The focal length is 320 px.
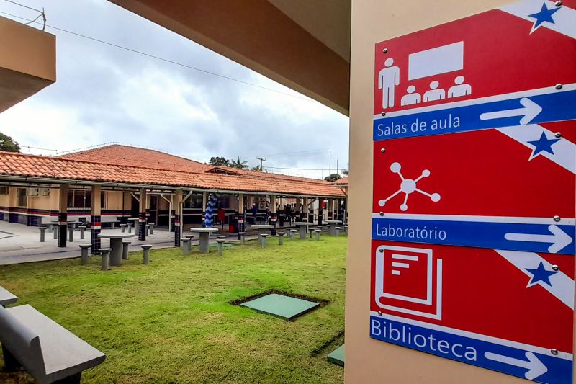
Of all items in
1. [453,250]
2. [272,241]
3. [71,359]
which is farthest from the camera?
[272,241]

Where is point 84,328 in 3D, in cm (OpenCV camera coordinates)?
(-288, 193, 454)

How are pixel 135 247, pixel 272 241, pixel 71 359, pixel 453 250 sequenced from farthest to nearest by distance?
pixel 272 241 → pixel 135 247 → pixel 71 359 → pixel 453 250

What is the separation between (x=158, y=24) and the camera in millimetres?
2289

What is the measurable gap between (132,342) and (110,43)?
43.6ft

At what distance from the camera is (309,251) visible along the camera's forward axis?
12.1m

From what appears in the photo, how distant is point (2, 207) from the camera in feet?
69.4

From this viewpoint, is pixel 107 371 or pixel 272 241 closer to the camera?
pixel 107 371

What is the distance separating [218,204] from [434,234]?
22.0 m

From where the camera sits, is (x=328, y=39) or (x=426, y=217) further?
(x=328, y=39)

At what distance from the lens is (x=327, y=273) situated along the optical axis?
27.7ft

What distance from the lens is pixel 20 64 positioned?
312cm

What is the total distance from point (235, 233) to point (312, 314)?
487 inches

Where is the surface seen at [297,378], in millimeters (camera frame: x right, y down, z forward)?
(99, 1901, 3264)

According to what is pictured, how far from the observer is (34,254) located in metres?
10.1

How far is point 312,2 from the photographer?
227 centimetres

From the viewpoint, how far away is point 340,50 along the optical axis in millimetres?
3094

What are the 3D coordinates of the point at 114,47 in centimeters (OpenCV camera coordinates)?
(-902, -747, 1661)

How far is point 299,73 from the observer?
311cm

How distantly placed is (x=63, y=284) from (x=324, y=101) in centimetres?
683

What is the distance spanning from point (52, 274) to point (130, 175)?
5032mm

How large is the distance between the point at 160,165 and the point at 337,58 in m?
23.7
